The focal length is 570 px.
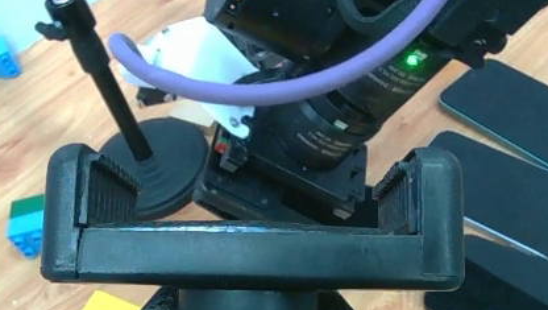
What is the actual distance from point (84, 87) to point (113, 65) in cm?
4.1

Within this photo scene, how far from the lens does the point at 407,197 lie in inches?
3.90

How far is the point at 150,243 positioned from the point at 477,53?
216 mm

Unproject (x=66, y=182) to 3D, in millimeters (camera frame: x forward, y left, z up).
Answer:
(97, 36, -5)

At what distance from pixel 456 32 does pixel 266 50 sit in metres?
0.088

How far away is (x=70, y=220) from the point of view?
9.4cm

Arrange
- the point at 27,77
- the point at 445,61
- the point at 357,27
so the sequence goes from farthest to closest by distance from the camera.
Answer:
the point at 27,77 → the point at 445,61 → the point at 357,27

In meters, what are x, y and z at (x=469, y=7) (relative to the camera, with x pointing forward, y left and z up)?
(0.239, -0.078, 0.059)

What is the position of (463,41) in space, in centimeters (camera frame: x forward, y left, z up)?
(25.8, -8.2, 4.9)

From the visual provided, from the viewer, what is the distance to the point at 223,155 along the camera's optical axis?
331 millimetres

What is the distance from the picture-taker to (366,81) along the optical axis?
0.292m

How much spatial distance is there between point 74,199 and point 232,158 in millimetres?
227

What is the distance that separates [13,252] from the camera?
0.479 metres

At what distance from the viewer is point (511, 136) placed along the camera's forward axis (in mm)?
461

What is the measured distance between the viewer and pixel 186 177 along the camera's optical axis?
481 mm

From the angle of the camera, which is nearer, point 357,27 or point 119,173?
point 119,173

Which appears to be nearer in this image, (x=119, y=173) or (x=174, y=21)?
(x=119, y=173)

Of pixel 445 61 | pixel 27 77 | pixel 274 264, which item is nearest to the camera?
pixel 274 264

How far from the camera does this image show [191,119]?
534 mm

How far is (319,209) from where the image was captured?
363mm

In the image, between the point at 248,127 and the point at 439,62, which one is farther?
the point at 248,127

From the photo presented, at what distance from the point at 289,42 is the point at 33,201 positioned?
0.998 feet

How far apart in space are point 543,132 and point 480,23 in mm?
250
